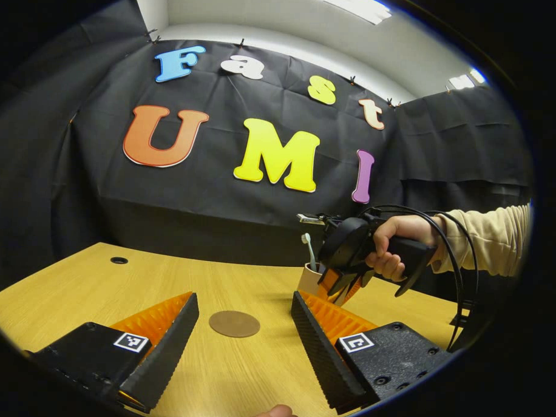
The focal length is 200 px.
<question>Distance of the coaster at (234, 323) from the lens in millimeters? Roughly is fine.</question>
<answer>263 millimetres</answer>
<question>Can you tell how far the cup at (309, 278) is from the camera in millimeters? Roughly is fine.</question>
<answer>357 millimetres</answer>
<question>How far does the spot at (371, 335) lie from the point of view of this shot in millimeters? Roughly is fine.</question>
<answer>68 millimetres</answer>
